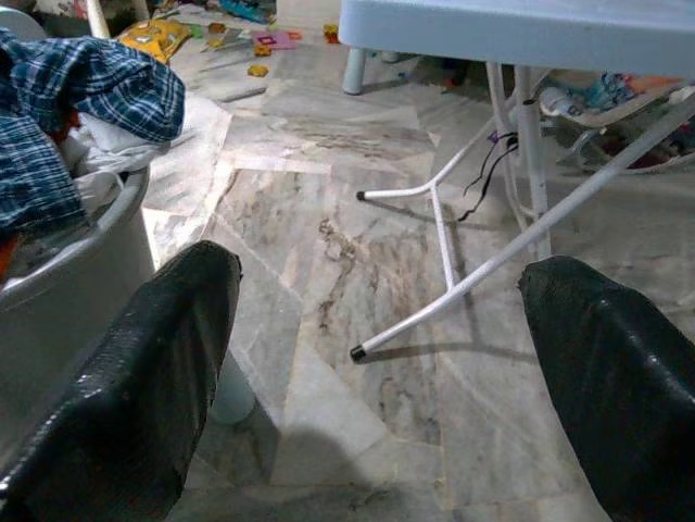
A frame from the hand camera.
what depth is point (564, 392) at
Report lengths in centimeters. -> around 8.5 centimeters
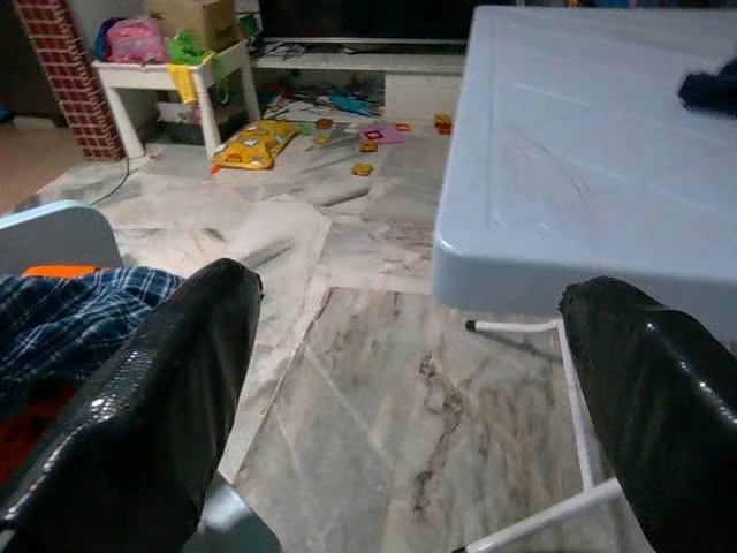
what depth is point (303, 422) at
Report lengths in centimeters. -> around 100.9 centimeters
